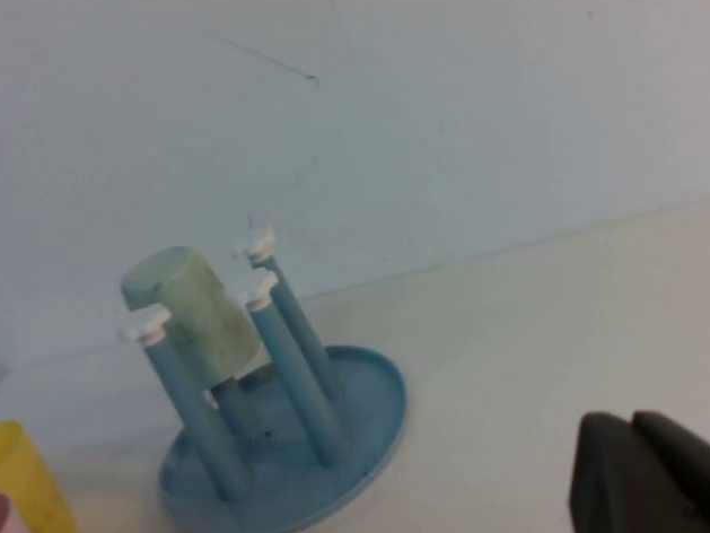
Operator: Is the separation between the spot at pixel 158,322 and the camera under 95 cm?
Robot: yes
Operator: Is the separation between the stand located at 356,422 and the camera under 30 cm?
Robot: no
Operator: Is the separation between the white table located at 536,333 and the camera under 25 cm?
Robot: no
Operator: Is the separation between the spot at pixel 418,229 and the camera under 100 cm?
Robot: yes
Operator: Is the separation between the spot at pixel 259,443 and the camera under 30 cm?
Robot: no
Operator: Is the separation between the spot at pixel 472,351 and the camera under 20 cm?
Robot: no
